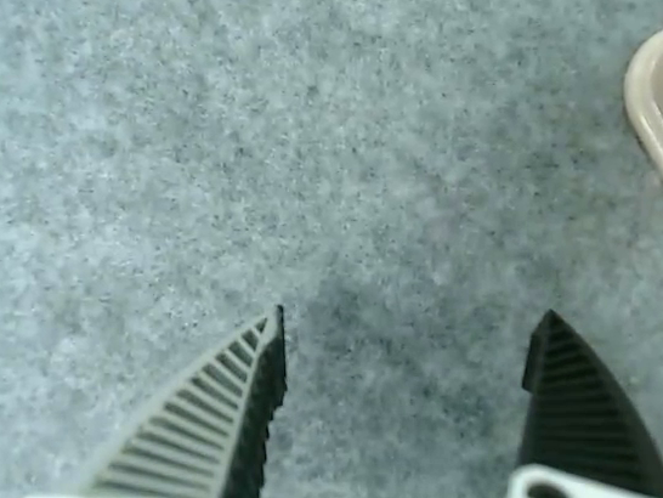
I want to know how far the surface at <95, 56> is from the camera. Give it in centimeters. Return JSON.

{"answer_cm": 15.6}

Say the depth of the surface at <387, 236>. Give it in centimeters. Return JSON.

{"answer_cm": 15.9}

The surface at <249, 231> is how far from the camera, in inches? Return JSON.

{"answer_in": 6.3}

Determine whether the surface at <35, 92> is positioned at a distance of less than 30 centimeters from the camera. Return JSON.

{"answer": true}

